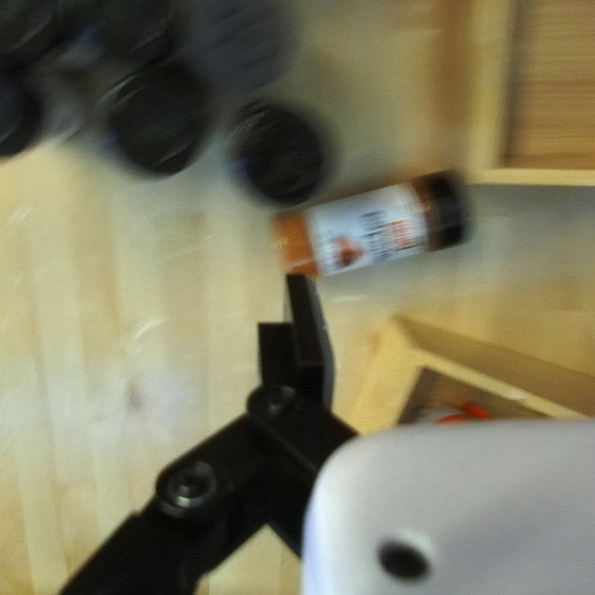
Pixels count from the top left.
[request] Judging by the image, how wide do you think the orange spice jar is? (Unit: centimetres)
[reply] That'd be about 3.9 centimeters.
[request] How much does the orange spice jar measure along its longest side? (Unit: centimetres)
[reply] close to 10.5 centimeters
